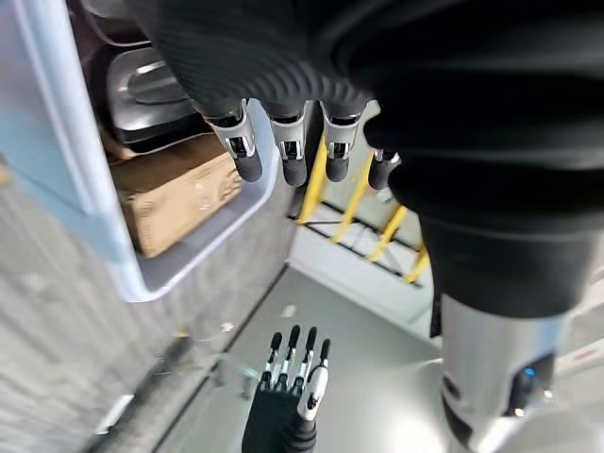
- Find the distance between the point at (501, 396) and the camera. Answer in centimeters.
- The point at (501, 396) sits about 6.6 cm away.
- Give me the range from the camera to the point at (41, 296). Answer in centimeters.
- 81.9 cm.
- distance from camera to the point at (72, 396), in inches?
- Somewhere near 42.3 in.
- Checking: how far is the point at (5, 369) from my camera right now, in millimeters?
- Estimated at 815 mm.
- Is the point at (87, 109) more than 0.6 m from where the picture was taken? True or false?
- False
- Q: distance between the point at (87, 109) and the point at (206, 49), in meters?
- That's roughly 0.263 m.
